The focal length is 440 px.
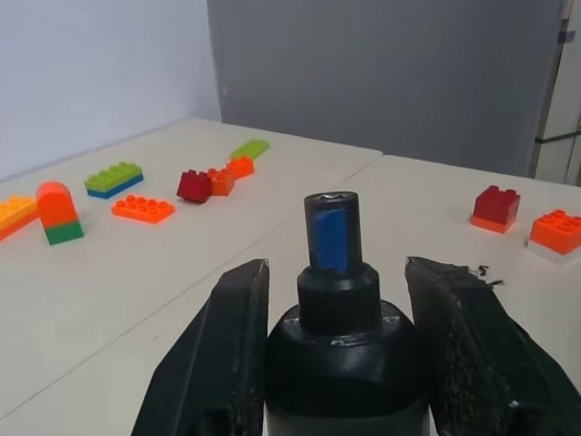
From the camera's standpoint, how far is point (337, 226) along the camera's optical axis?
78mm

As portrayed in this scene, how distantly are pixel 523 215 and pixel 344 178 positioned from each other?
188 millimetres

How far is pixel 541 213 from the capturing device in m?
0.399

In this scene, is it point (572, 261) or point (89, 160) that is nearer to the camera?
point (572, 261)

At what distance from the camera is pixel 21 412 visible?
0.761 ft

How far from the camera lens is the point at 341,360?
7.5 centimetres

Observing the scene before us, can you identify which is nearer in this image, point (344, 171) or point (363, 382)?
point (363, 382)

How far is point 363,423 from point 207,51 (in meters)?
0.789

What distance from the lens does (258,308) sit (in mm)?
76

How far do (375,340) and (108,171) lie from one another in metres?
0.502

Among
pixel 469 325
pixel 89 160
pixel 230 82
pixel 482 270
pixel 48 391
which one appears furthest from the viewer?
pixel 230 82

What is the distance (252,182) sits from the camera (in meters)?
0.501

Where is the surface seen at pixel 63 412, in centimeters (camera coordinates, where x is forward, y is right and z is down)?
(23.0, -12.2, 10.4)

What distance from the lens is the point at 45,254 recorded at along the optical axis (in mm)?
384

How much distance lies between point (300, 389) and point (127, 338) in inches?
9.27

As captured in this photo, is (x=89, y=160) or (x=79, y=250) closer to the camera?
(x=79, y=250)

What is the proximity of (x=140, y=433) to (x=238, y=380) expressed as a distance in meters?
0.015

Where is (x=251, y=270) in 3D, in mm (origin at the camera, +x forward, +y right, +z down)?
(85, -8, 10)

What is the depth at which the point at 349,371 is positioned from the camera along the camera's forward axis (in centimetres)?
7.4

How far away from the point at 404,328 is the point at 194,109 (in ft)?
2.470

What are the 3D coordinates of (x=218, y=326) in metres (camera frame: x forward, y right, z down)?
(0.069, -0.011, 0.017)

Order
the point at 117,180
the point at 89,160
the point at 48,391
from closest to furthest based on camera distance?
1. the point at 48,391
2. the point at 117,180
3. the point at 89,160

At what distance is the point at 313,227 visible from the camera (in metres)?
0.080
